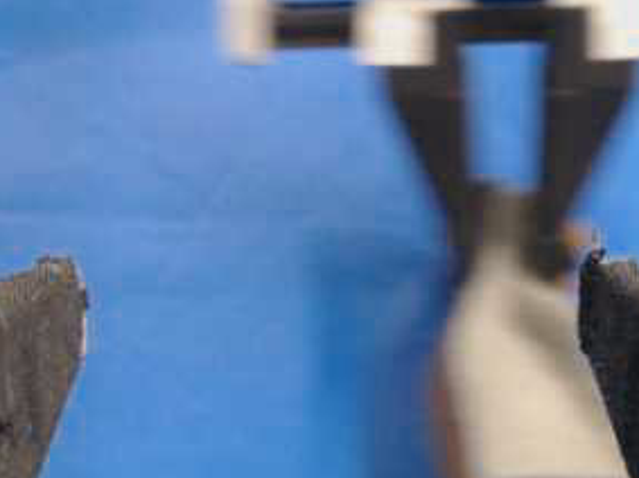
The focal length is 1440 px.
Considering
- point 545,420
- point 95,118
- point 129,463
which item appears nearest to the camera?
point 545,420

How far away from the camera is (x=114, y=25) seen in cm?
47.5

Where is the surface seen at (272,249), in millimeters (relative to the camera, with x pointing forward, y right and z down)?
(422, -14, 3)

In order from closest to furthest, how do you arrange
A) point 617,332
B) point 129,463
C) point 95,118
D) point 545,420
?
point 617,332 → point 545,420 → point 129,463 → point 95,118

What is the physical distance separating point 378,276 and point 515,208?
59 mm

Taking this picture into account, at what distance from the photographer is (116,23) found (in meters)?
0.476

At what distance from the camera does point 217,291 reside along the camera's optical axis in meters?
0.415

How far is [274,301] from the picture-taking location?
41.2 centimetres

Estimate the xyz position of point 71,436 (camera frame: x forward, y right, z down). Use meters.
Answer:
(0.389, -0.067, 0.054)

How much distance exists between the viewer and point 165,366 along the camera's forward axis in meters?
0.401

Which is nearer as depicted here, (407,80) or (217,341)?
(407,80)

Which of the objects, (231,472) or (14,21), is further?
(14,21)

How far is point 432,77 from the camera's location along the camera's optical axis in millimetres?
340

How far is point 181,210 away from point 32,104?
6.6 cm

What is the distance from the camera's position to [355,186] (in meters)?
0.434

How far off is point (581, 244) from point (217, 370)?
0.106 metres

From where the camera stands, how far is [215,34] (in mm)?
472

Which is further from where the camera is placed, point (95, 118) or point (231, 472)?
point (95, 118)

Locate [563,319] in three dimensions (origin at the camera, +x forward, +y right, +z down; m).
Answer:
(0.352, 0.060, 0.020)

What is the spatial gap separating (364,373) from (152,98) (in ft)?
0.396

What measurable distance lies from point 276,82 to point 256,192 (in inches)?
1.73

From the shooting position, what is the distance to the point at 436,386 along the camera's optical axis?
379 millimetres

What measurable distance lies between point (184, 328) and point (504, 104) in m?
0.126
